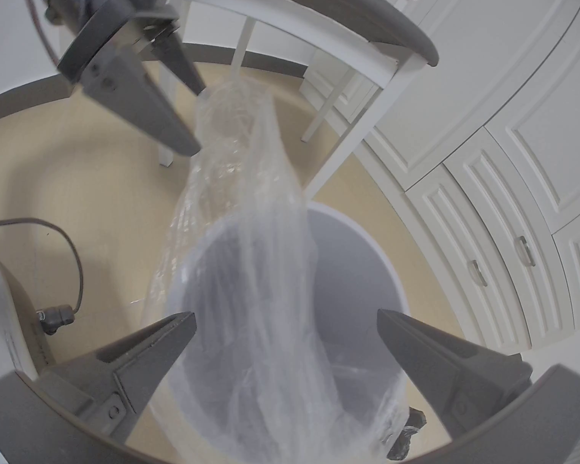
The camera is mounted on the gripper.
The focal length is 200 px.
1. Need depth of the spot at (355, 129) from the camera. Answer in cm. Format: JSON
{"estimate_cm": 27.8}
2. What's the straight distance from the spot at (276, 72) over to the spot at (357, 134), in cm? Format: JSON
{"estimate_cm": 106.4}
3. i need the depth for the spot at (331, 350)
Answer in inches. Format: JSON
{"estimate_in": 9.6}
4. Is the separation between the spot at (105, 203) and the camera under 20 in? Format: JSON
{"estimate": true}
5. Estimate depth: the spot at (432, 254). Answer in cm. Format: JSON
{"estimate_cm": 66.8}
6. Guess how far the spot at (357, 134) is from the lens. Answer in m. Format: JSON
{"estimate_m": 0.285}
